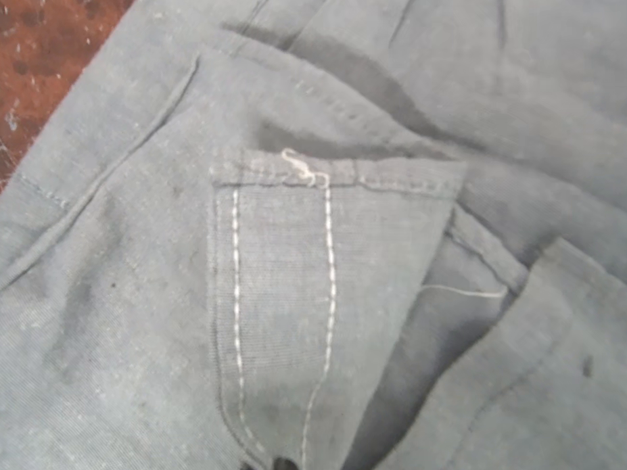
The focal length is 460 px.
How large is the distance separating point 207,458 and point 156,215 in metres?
0.064

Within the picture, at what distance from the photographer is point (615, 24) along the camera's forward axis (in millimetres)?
140

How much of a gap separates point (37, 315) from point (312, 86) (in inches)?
3.88

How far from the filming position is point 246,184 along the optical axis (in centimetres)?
12.3

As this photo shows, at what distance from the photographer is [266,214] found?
0.122 meters

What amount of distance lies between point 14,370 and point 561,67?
0.171 m

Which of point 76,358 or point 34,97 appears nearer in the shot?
point 76,358

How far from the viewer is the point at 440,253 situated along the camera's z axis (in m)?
0.130

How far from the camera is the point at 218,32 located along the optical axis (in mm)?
138

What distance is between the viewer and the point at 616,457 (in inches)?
5.14

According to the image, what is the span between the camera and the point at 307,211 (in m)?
0.123

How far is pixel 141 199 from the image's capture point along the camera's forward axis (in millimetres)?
129

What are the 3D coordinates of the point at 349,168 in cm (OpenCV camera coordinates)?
(0.9, -1.7, 12.6)

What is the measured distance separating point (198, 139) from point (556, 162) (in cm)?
10.1

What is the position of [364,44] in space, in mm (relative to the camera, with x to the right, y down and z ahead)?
(15, -56, 144)

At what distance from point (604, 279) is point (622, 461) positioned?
4.5 cm

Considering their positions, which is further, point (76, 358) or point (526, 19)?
point (526, 19)

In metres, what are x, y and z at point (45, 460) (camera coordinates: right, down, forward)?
(-0.070, 0.055, 0.113)

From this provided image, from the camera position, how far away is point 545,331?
12.8 cm

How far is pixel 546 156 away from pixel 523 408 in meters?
0.064
